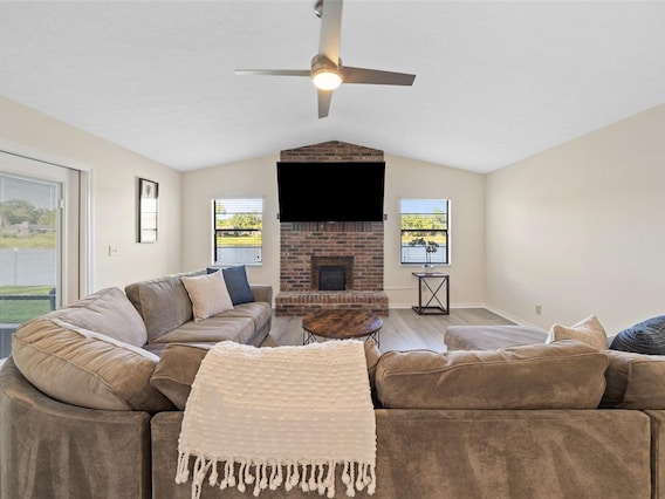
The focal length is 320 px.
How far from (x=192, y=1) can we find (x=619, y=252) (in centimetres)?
399

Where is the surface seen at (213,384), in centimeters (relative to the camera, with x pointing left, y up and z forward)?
(35, -39, 93)

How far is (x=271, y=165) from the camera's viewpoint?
18.5ft

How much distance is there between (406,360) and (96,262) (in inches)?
152

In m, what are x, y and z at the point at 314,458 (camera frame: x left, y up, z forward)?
(0.05, -0.58, 0.87)

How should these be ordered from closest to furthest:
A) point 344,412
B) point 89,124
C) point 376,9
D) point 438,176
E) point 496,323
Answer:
point 344,412 → point 376,9 → point 89,124 → point 496,323 → point 438,176

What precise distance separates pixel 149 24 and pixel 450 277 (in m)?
5.17

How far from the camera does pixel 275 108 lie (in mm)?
3629

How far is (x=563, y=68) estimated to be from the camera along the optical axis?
2.31 m

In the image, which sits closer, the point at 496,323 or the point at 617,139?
the point at 617,139

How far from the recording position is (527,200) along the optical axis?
4424 mm

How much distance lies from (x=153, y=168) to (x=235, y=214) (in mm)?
1456

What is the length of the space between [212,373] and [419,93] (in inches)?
123

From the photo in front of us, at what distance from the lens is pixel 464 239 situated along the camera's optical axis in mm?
5610

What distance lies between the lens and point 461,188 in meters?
5.60

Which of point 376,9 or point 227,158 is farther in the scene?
point 227,158

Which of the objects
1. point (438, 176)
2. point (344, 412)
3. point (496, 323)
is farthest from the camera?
point (438, 176)

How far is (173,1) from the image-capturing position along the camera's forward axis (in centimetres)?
188

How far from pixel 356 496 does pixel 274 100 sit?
3469mm

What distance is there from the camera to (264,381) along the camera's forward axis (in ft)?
3.08

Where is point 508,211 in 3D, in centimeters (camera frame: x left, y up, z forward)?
(-275, 59, 489)

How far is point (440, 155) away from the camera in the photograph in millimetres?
4998

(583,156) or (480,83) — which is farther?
(583,156)
